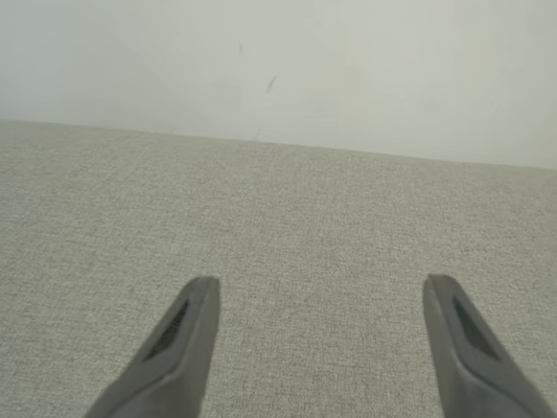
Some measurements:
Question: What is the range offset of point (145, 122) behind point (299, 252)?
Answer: I'd say 318 millimetres.

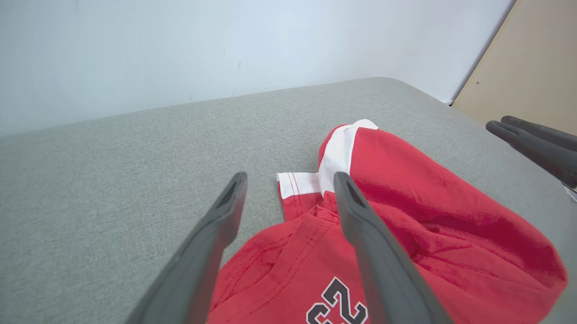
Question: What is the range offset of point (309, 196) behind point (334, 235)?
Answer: I'd say 58 millimetres.

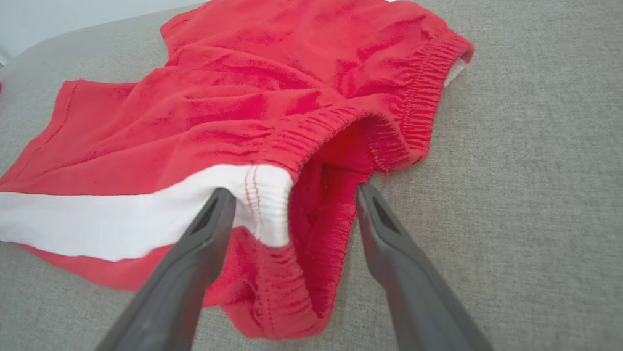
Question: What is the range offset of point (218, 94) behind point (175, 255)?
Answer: I'd say 121 millimetres.

